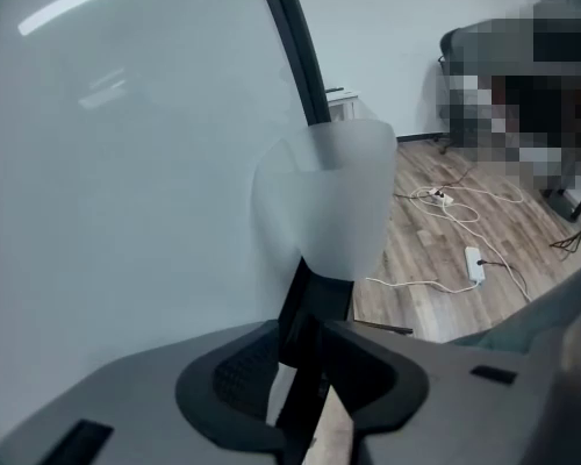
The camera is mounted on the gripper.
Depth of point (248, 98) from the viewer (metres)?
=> 0.083 m.
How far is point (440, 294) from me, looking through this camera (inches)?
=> 29.7 in.
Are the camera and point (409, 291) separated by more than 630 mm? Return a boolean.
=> true
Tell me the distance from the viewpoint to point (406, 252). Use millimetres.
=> Looks like 988 mm.
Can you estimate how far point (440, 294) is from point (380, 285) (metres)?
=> Around 0.356 m.
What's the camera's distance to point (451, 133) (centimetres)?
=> The depth is 154.2 cm.
